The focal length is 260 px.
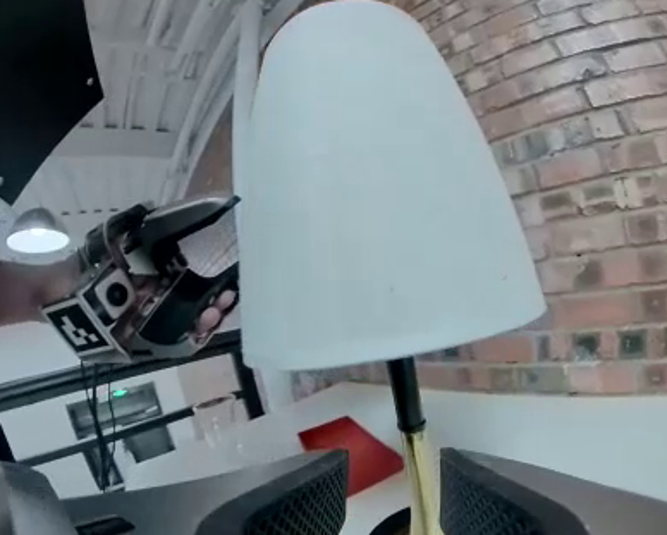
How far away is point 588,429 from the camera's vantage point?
20.3 cm

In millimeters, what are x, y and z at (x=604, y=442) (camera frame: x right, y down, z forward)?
(336, 211, 164)

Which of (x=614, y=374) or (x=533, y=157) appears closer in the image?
(x=614, y=374)

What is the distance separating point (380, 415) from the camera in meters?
0.471

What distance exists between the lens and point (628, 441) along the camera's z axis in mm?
142

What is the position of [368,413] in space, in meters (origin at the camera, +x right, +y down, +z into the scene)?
(0.066, 0.311, 0.496)

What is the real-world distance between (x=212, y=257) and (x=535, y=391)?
6.687ft

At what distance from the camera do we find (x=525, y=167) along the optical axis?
1.298 feet

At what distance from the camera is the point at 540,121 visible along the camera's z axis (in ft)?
1.209

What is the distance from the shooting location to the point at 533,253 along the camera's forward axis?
1.256ft

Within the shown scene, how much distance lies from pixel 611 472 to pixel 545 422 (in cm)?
14.8

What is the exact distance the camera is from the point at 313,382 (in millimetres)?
948

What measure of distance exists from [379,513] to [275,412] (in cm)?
46.2

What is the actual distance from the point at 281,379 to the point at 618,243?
95.5cm

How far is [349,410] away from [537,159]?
0.653 m

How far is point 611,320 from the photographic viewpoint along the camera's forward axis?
26.8 centimetres

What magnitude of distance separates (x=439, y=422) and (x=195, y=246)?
2474 millimetres

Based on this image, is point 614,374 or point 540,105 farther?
point 540,105

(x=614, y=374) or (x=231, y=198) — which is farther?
(x=614, y=374)

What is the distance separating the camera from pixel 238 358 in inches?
38.81

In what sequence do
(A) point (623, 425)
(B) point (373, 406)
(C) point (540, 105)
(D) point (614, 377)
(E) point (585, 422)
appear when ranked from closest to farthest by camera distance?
(A) point (623, 425) < (E) point (585, 422) < (D) point (614, 377) < (C) point (540, 105) < (B) point (373, 406)

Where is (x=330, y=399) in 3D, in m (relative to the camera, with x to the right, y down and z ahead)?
(-0.018, 0.345, 0.633)

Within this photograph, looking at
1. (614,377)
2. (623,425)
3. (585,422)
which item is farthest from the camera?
(614,377)
